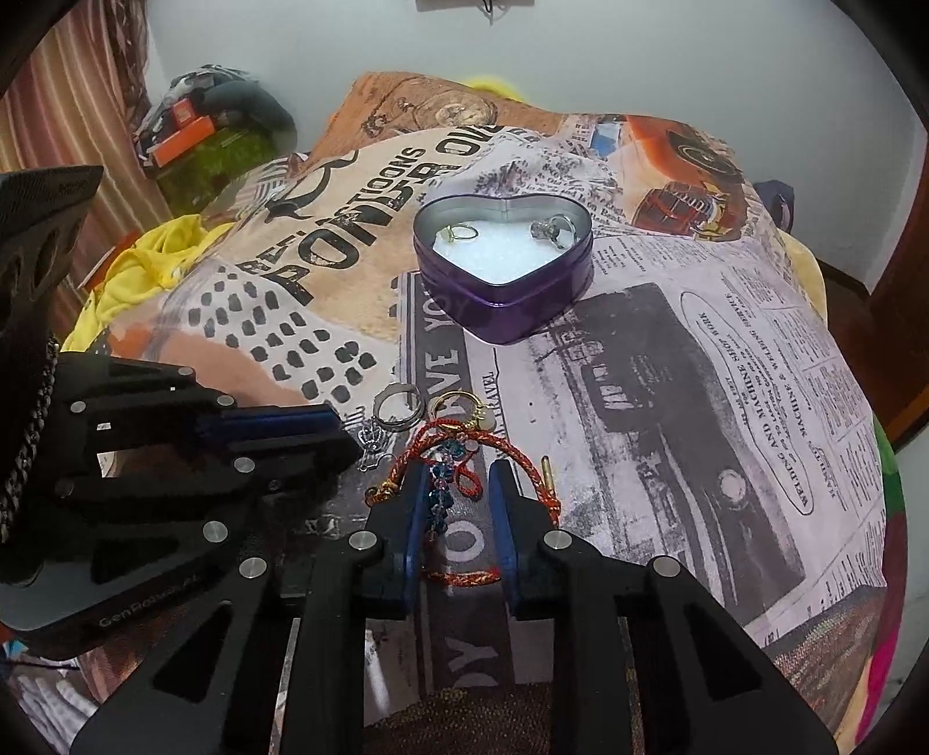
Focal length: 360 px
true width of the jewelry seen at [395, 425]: 2.2 centimeters
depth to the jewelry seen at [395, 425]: 14.3 centimeters
